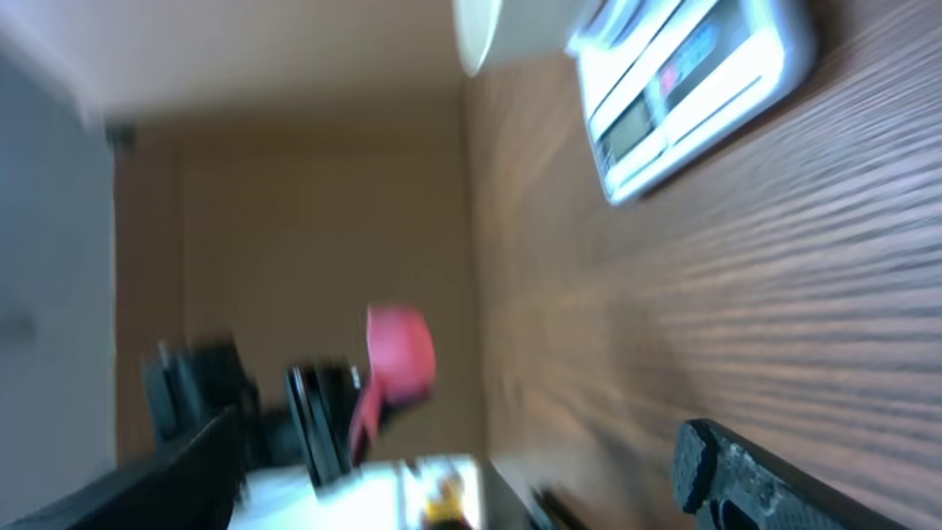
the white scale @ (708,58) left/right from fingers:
right 102 mm
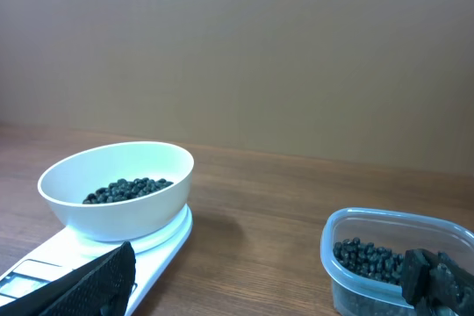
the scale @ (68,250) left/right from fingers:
left 235 mm
